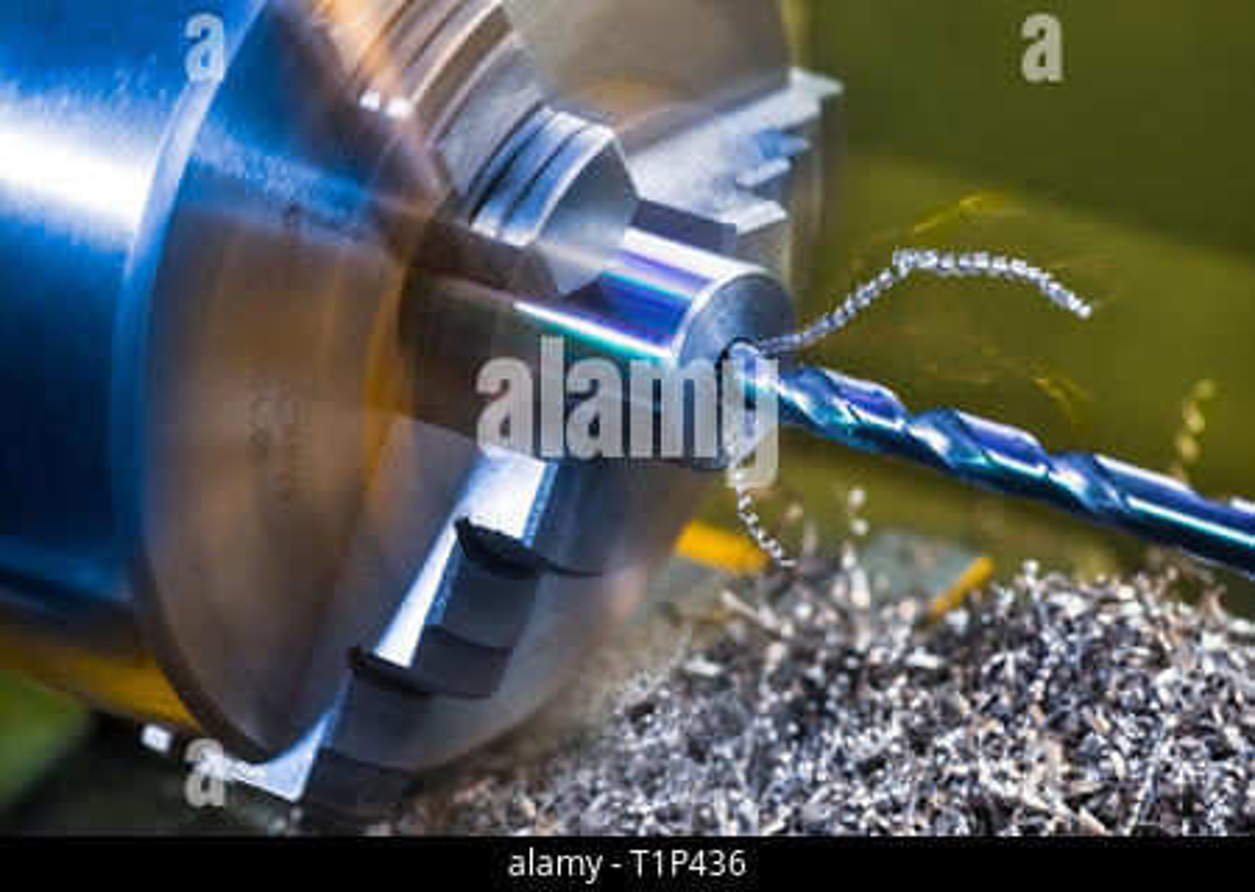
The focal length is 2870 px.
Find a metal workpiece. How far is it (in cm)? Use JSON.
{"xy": [598, 327], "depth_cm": 54.0}
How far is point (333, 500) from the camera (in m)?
0.553
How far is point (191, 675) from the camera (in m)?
0.533
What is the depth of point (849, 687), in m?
0.620
